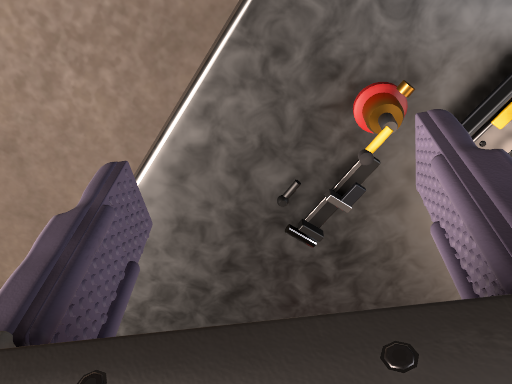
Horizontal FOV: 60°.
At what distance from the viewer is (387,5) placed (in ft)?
2.488

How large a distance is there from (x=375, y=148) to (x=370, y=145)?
0.010 meters

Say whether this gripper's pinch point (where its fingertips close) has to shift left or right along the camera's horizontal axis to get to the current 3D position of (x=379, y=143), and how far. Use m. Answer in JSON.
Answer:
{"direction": "right", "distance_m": 0.211}

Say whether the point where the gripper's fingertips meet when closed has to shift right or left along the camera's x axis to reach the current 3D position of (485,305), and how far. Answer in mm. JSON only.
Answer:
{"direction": "right", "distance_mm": 26}

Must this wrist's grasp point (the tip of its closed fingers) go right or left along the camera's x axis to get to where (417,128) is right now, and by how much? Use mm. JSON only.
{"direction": "right", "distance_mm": 44}

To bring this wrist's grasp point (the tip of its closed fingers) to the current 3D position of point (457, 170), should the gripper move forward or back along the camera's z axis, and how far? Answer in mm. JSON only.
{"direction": "back", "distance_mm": 45}

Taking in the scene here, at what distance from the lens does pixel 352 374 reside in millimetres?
57

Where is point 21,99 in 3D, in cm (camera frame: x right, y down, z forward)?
(-95.1, -37.5, 181.4)

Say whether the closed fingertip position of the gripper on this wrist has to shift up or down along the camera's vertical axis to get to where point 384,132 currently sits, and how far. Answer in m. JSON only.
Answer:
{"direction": "up", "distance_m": 0.096}

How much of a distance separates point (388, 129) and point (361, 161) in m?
0.071

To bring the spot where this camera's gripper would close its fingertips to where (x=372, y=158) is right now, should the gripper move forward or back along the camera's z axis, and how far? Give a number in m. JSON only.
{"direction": "forward", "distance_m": 0.637}

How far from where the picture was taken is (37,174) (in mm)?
2005

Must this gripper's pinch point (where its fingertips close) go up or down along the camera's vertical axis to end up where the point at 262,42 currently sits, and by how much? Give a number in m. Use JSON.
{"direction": "up", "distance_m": 0.260}

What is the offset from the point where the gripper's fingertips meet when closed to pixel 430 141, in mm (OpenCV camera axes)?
(43, -8, -28)

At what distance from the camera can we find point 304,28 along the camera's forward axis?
30.84 inches

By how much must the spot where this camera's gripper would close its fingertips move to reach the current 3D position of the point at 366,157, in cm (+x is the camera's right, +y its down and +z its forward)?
(18.9, -5.4, 63.4)

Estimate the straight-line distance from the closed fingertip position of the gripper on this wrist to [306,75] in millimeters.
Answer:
712

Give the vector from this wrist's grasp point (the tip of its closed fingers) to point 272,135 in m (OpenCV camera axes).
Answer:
(0.027, -0.107, 0.743)

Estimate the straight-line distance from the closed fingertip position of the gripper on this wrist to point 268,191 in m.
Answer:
0.815

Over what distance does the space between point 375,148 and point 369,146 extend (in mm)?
11
